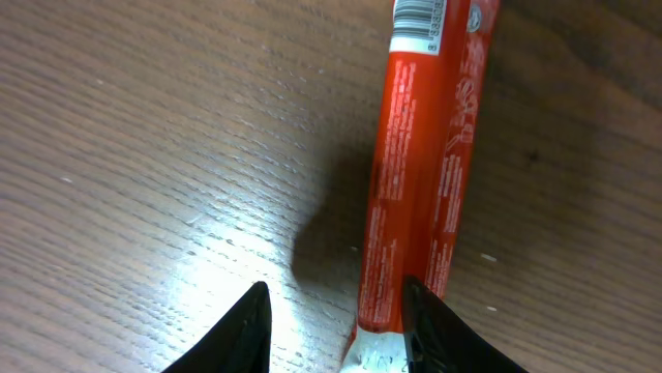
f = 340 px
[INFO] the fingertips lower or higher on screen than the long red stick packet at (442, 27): Lower.
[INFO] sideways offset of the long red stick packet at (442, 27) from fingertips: Right by 32 mm.
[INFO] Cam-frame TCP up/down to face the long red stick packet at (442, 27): Up.
